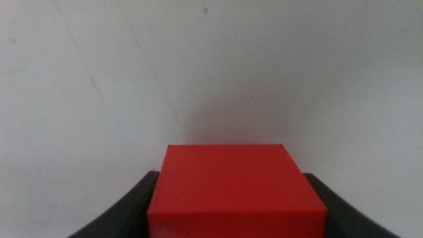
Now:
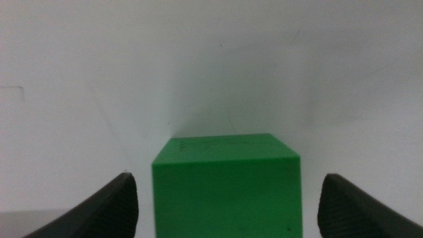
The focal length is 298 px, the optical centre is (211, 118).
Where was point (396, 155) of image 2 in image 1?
out of view
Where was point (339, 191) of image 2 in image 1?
on the gripper
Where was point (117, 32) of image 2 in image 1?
out of view
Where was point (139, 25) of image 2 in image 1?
out of view
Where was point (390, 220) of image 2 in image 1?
on the gripper
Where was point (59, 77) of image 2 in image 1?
out of view
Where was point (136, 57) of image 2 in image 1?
out of view
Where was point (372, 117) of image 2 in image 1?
out of view
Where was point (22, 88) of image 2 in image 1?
out of view
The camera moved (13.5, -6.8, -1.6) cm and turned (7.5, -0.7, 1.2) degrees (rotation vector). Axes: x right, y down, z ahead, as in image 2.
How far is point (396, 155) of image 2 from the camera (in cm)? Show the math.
Match in image 1: out of view, so can't triangulate
Depth ≈ 15.2 cm
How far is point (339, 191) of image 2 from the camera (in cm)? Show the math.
Match in image 1: it moves with the camera, so can't triangulate
Depth ≈ 10.2 cm
